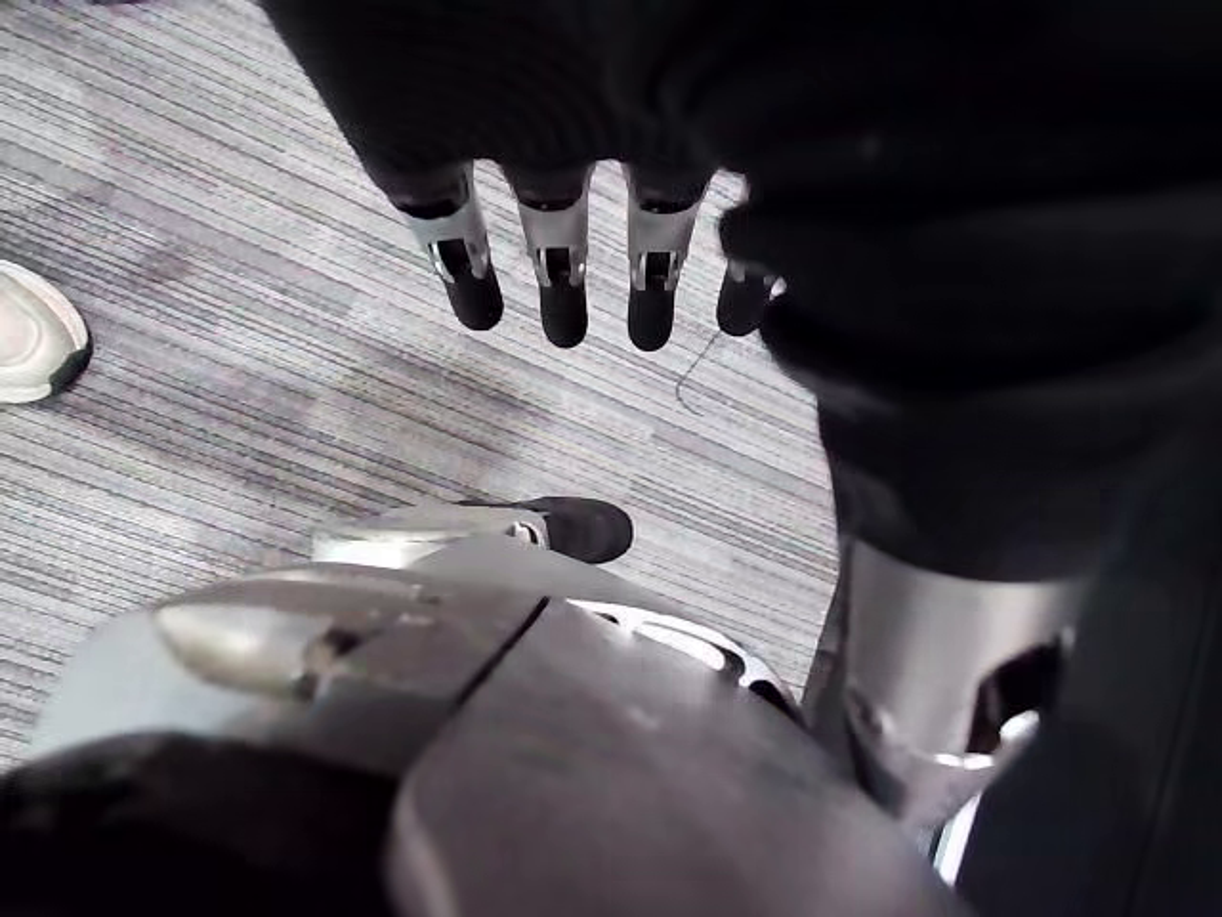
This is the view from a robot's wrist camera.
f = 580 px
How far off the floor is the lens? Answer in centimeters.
57.4 cm

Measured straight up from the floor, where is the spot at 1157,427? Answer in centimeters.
53.2 cm

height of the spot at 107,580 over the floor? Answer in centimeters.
0.0 cm

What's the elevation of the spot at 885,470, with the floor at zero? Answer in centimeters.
51.6 cm

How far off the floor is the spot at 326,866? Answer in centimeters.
50.5 cm

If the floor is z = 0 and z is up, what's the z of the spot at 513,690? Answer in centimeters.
48.6 cm

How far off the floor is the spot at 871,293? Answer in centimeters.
52.3 cm

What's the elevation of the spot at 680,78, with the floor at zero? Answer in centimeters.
51.6 cm

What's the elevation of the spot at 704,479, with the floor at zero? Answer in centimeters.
0.0 cm

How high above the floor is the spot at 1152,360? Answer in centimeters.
53.5 cm

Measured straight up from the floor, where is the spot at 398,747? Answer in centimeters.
49.6 cm

